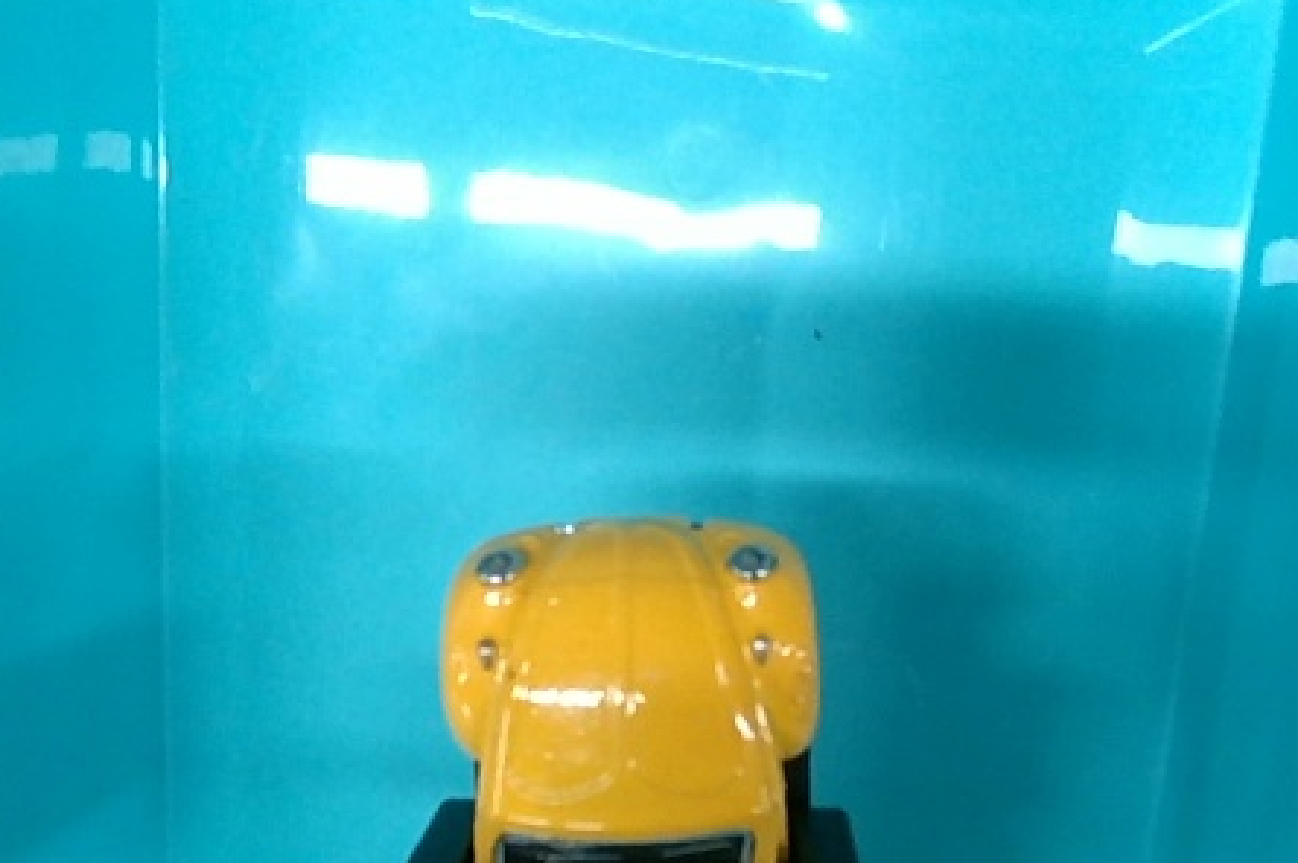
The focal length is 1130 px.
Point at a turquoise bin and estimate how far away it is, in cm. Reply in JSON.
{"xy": [1063, 193], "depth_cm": 22.3}
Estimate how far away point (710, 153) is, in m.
0.227
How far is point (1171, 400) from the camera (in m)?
0.228
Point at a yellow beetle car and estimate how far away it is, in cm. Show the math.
Pixel: (628, 657)
Endpoints: (473, 844), (786, 844)
Apparent span = 786 - 473 = 313 px
Actual span ≈ 3.7 cm
Distance from the camera = focal length · actual span / apparent span = 1130 · 3.7 / 313 = 13.4 cm
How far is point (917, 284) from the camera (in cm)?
22.8
